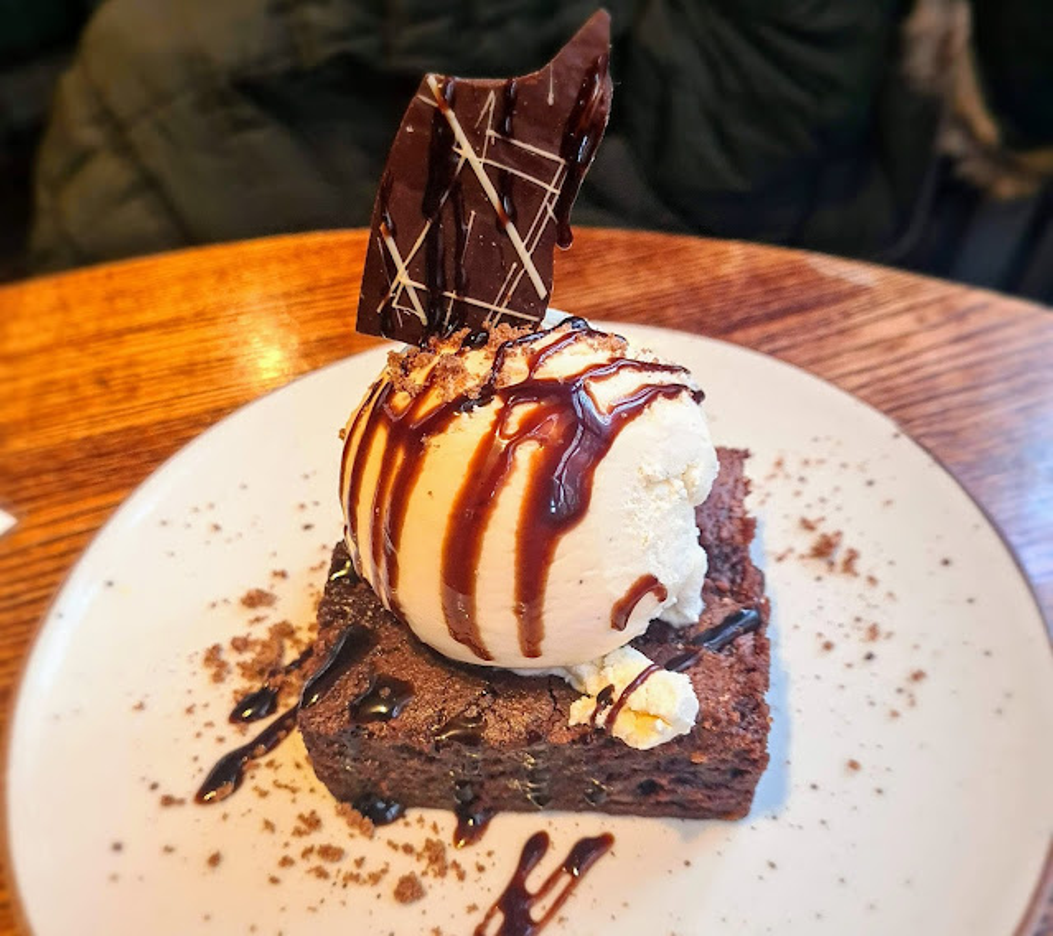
1. Estimate the distance that separates the chocolate shard at x=485, y=195 and the point at x=622, y=603.
The distance from the chocolate shard at x=485, y=195 to the point at x=622, y=603 is 7.3 cm.
2. Compute the norm of the vector from the chocolate brownie at x=524, y=719 to the vanilla ice cream scoop at x=529, y=495.
A string stretched from the chocolate brownie at x=524, y=719 to the vanilla ice cream scoop at x=529, y=495 would measure 4.2 cm.
3. What's the 3D distance the point at x=473, y=564 to the point at x=114, y=597?
The straight-line distance between the point at x=473, y=564 and the point at x=114, y=597 is 8.6 cm.
4. Guess how far the chocolate shard is from the lens.
The chocolate shard lies at roughly 24.6 cm from the camera.
5. Estimate how far from the lens the point at x=671, y=575 is.
In camera coordinates, the point at x=671, y=575 has a depth of 25.5 cm.
6. Where along the depth axis is the point at x=622, y=603, counting from the camera?
The point at x=622, y=603 sits 25.0 cm from the camera.
7. Tell me the distance from the camera to the vanilla ice cream scoop.
In camera coordinates, the vanilla ice cream scoop has a depth of 24.1 cm.
